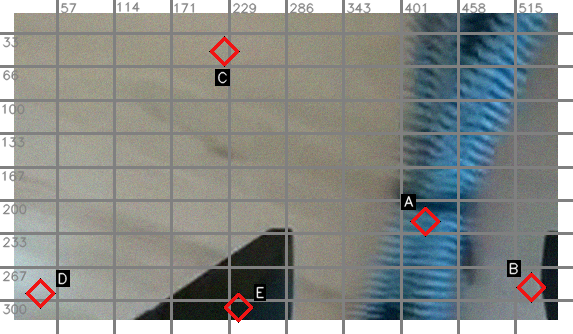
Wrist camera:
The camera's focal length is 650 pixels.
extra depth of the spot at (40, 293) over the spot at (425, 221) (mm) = 101
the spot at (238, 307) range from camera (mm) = 77
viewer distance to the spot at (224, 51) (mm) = 162
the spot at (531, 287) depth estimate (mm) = 146
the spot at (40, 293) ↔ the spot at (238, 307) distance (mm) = 184
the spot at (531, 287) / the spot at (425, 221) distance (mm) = 32
